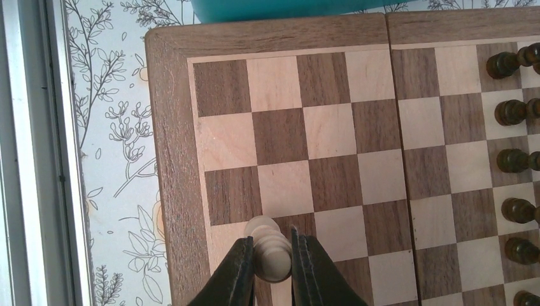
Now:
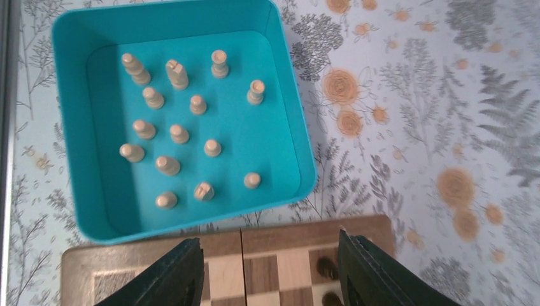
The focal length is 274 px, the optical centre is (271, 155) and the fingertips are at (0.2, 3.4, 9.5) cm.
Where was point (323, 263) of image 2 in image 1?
[496, 63]
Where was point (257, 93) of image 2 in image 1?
out of view
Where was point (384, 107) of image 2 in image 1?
out of view
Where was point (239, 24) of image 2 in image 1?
out of view
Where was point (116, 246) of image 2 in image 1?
[217, 25]
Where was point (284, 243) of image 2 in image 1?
[445, 32]
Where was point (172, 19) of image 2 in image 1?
out of view
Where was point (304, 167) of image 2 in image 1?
out of view
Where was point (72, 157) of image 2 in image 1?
out of view
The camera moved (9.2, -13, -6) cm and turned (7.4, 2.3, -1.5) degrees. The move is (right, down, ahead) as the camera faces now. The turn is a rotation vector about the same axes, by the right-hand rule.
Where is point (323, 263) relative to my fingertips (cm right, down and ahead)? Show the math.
Same point in image 1: (496, 63)
Lens distortion: small
Corrected for the turn = (496, 63) rotated by (-7.4, -2.3, 1.5) degrees = (473, 108)
Parallax in y = 108 - 263 = -155 px
Pixels from centre = 108 - 155 = -47 px
Depth = (focal length · move down - pixels from centre · move ahead) / parallax = (274 · (-13) - (-47) · (-6)) / (-155) = (-3562 - 282) / (-155) = -3844 / (-155) = 24.8 cm
Right of the camera = (x - centre x) · depth / focal length = (323 - 271) · 24.8 / 274 = 4.7 cm
Down from the camera = (y - centre y) · depth / focal length = (263 - 155) · 24.8 / 274 = 9.8 cm
From the fingertips = (right, down, depth) - fingertips = (4.7, 9.8, 24.8) - (0.2, 3.4, 9.5) = (4.5, 6.4, 15.3) cm
Between the fingers? no
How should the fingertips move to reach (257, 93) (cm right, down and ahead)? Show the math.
Same point in image 1: out of view, so can't triangulate
Depth ≈ 25.3 cm
Right of the camera = (x - centre x) · depth / focal length = (257 - 271) · 25.3 / 274 = -1.3 cm
Down from the camera = (y - centre y) · depth / focal length = (93 - 155) · 25.3 / 274 = -5.7 cm
From the fingertips = (right, down, depth) - fingertips = (-1.3, -5.7, 25.3) - (0.2, 3.4, 9.5) = (-1.5, -9.1, 15.8) cm
Between the fingers? no
